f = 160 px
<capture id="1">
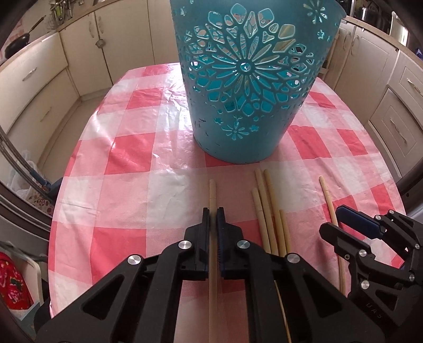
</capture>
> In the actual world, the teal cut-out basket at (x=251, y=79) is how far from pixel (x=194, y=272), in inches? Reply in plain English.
Somewhere around 4.2 in.
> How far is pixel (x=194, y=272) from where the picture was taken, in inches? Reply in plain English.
Approximately 2.6 in.
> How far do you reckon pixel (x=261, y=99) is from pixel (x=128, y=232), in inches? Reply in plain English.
Roughly 5.5 in in a straight line.
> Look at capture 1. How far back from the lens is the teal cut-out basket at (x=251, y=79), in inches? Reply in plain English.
Roughly 3.1 in.
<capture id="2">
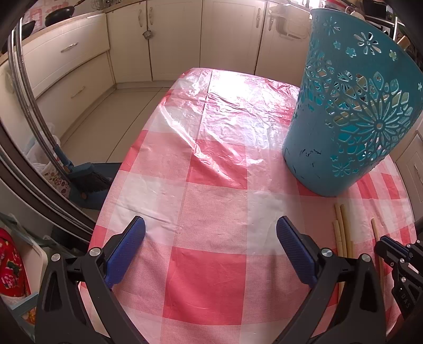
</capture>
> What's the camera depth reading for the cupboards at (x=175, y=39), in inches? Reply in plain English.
The camera is 30.5 in from the cupboards at (x=175, y=39).
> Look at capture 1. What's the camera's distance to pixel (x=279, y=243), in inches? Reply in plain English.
Its depth is about 4.5 in.
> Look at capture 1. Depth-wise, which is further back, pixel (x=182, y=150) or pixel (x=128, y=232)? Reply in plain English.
The more distant is pixel (x=182, y=150).
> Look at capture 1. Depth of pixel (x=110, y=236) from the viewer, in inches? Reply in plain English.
That's 4.4 in.
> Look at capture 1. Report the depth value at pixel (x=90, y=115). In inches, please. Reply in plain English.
The depth is 34.7 in.
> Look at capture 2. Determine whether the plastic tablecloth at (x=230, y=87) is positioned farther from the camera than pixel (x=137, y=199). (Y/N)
Y
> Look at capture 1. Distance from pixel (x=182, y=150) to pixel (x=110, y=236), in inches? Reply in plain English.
It's about 4.3 in.
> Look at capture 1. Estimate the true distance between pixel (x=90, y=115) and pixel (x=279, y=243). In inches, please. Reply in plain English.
approx 50.4 in
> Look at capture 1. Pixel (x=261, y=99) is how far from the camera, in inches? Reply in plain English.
About 3.6 in from the camera.
